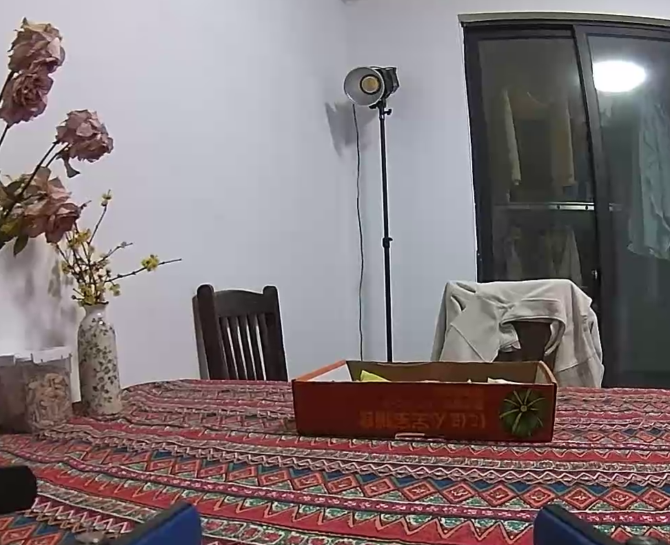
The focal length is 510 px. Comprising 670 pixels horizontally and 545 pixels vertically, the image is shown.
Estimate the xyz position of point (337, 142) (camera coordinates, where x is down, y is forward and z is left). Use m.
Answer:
(-0.590, 2.267, -0.005)

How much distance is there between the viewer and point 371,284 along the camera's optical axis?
7.379ft

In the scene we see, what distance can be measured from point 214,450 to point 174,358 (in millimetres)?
676

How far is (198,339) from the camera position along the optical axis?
1.30m

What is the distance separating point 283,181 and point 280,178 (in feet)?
0.05

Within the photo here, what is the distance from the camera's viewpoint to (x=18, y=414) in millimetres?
678

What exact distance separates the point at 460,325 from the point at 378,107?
1171 millimetres

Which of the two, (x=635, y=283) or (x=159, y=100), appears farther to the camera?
(x=635, y=283)

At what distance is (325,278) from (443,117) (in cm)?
96.4

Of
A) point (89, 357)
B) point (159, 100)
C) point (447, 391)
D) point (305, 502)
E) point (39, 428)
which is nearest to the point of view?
point (305, 502)

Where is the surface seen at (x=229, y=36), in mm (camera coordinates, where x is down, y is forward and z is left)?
(-783, 1525, 345)

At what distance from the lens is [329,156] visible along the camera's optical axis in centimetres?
219.3

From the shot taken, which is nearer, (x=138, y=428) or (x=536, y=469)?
(x=536, y=469)

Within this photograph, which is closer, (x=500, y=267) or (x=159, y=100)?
(x=159, y=100)

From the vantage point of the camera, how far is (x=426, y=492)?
0.41 metres

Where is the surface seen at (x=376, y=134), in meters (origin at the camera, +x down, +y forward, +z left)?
(-0.643, 2.304, -0.178)

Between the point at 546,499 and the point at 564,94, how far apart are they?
2.43 m

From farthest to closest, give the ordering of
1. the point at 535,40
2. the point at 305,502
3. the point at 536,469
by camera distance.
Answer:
the point at 535,40 → the point at 536,469 → the point at 305,502

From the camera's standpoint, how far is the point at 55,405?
0.71 m

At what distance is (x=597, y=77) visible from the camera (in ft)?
7.31

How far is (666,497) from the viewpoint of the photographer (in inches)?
13.20

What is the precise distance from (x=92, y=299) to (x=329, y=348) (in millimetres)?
1287

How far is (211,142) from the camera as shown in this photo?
141.8cm
